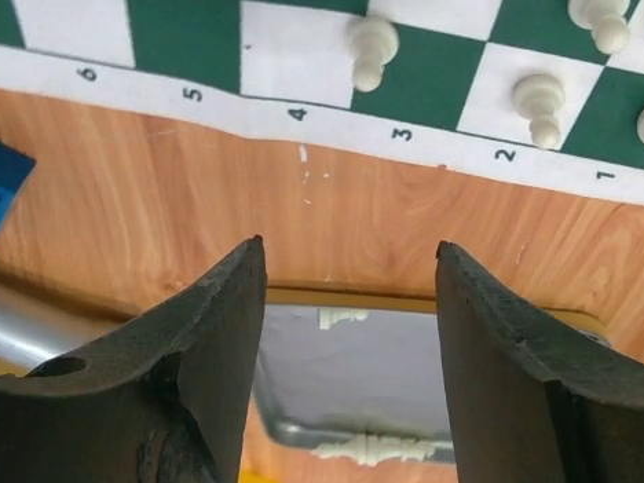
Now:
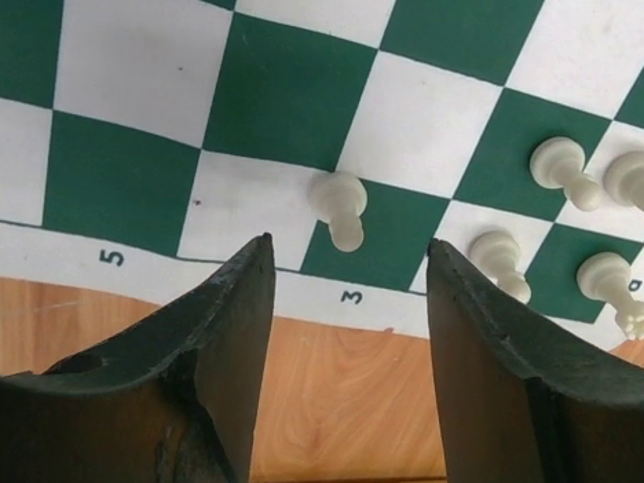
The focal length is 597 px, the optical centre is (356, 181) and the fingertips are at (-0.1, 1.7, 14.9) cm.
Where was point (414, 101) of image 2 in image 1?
out of view
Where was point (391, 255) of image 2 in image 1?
[433, 96]
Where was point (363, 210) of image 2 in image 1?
[394, 56]
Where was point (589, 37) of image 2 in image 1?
out of view
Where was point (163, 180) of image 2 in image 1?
[216, 28]
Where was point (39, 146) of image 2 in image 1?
[118, 1]
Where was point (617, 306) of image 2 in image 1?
out of view
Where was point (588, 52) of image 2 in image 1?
out of view
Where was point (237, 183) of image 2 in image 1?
[278, 29]
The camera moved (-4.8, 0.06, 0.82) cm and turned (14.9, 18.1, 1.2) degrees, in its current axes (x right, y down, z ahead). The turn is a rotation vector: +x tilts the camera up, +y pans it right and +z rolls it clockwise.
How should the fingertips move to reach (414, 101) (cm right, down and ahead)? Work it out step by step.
In image 1: out of view, so can't triangulate
Estimated depth ≈ 16.0 cm
Right of the camera = (x - centre x) × depth / focal length = (414 - 356) × 16.0 / 597 = 1.6 cm
Down from the camera = (y - centre y) × depth / focal length = (101 - 181) × 16.0 / 597 = -2.1 cm
Offset = (right, down, depth) - fingertips = (1.6, -2.1, 16.0) - (-0.1, 1.7, 14.9) = (1.7, -3.8, 1.1) cm
If I closed now, would that point be between the fingertips? no
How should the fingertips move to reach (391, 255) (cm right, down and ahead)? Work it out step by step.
In image 1: (433, 96)
Lens distortion: small
Without the rotation = (433, 96) rotated by (-14.9, -18.1, -1.2) degrees = (241, 254)
Parallax in x = 241 - 391 = -150 px
Pixels from centre = 241 - 356 = -115 px
Depth = (focal length × move right - pixels from centre × move ahead) / parallax = (597 × (-4.8) - (-115) × 0.82) / (-150) = (-2865.6 - (-94.3)) / (-150) = -2771.3 / (-150) = 18.5 cm
Right of the camera = (x - centre x) × depth / focal length = (391 - 356) × 18.5 / 597 = 1.1 cm
Down from the camera = (y - centre y) × depth / focal length = (255 - 181) × 18.5 / 597 = 2.3 cm
Offset = (right, down, depth) - fingertips = (1.1, 2.3, 18.5) - (-0.1, 1.7, 14.9) = (1.2, 0.6, 3.6) cm
If I closed now, would that point be between the fingertips? no
